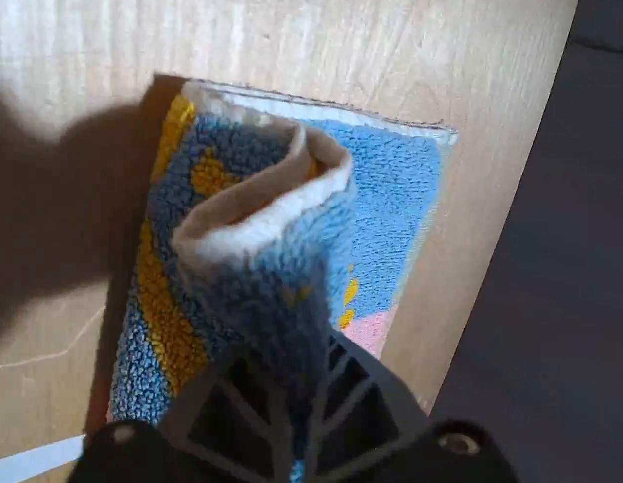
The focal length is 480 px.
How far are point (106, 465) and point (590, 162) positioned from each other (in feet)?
3.028

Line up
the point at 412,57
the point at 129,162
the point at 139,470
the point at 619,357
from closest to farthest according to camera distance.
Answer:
the point at 139,470 < the point at 129,162 < the point at 412,57 < the point at 619,357

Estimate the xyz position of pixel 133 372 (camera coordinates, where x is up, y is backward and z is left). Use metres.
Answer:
(-0.040, -0.143, 0.054)

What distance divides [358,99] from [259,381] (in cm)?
13.3

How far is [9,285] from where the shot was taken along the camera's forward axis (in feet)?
0.409

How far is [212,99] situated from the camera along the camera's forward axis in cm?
12.8

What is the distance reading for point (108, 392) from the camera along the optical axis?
0.167 m

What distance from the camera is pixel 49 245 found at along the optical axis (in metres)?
0.128

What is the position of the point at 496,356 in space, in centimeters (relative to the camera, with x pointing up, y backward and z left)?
(-24.0, -98.7, -38.2)

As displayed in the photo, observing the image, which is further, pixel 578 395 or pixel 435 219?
pixel 578 395

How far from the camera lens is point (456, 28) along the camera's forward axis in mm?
227

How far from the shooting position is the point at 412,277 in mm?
311

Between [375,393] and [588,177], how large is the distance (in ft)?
2.878

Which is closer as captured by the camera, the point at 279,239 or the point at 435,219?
the point at 279,239

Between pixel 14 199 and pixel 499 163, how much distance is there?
31.1cm

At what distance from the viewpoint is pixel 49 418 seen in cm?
15.3

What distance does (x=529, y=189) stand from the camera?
89.5cm

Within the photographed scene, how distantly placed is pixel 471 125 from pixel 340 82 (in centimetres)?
13.1

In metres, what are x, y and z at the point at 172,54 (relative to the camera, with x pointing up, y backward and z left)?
(0.053, -0.130, 0.039)

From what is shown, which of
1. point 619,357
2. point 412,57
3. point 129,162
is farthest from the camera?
point 619,357

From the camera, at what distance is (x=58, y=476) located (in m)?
0.166

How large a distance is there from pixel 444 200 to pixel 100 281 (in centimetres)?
21.7

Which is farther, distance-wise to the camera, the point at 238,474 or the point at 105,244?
the point at 105,244
